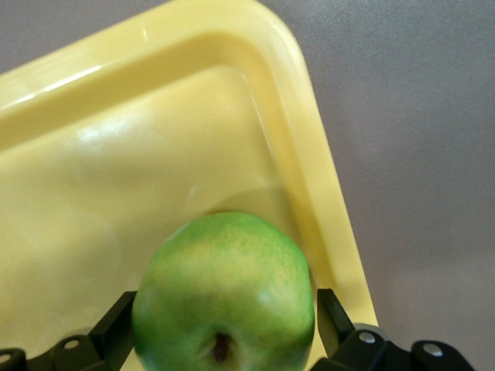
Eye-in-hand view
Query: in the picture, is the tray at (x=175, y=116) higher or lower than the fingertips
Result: The tray at (x=175, y=116) is higher in the picture.
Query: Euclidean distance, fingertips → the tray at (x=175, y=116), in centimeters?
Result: I'd put it at 9.9 centimeters.
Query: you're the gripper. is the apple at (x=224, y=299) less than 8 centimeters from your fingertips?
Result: Yes.
